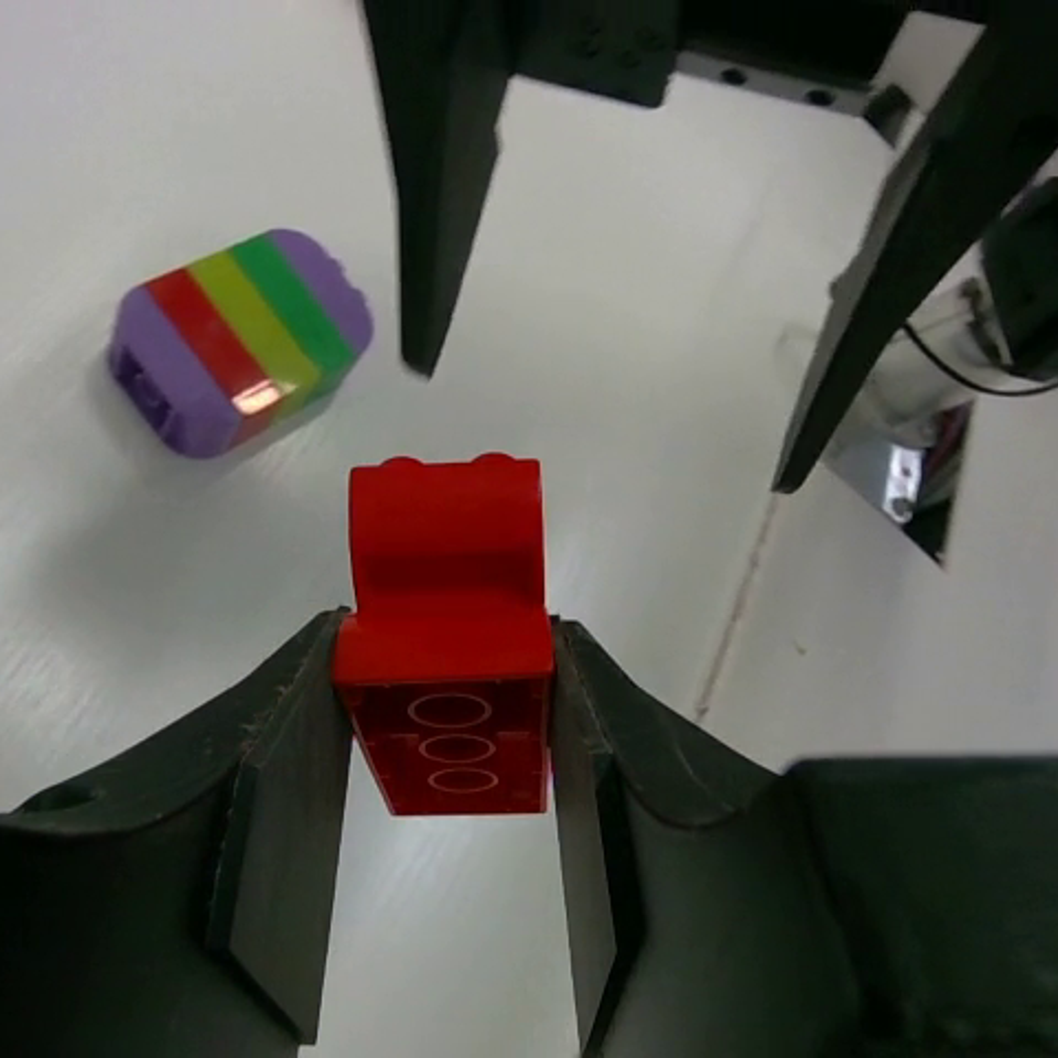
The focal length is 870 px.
In real life, the purple brick at column 159, row 373 is about 6.0 centimeters long.
Looking through the camera, the purple brick at column 159, row 373 is about 31.0 centimeters away.
